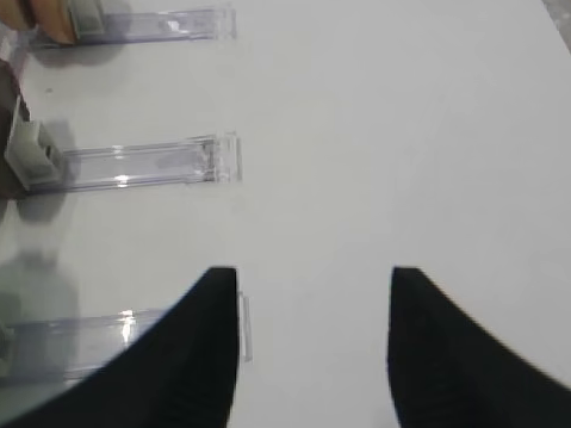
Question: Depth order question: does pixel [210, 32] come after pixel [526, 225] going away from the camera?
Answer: yes

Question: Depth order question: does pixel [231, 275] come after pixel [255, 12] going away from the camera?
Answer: no

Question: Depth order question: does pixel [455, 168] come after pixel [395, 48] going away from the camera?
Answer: no

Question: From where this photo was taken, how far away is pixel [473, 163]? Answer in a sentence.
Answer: Pixel [473, 163] sits about 403 millimeters away.

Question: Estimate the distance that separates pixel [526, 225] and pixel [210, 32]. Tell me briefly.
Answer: Approximately 293 millimeters.

